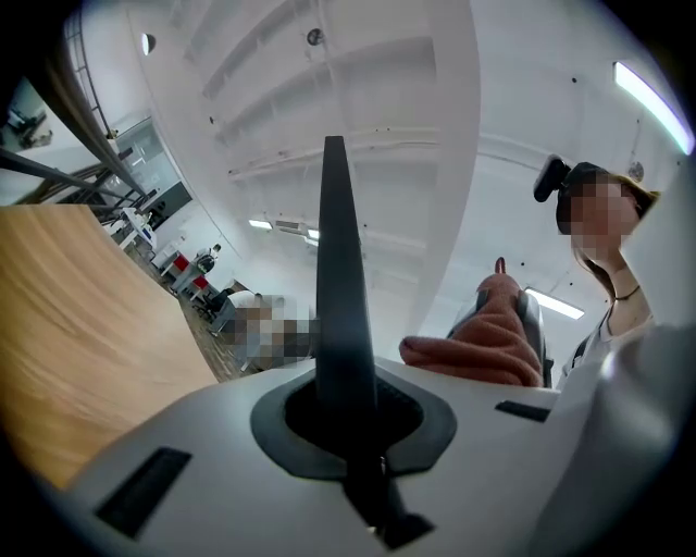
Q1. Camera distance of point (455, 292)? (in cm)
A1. Maybe 319.1 cm.

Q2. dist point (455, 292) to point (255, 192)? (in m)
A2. They're about 6.044 m apart.

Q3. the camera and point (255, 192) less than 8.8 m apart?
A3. yes

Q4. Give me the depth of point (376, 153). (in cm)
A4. Close to 212.4 cm.

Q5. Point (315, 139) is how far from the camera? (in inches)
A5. The depth is 93.7 in.

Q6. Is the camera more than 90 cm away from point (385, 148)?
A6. yes

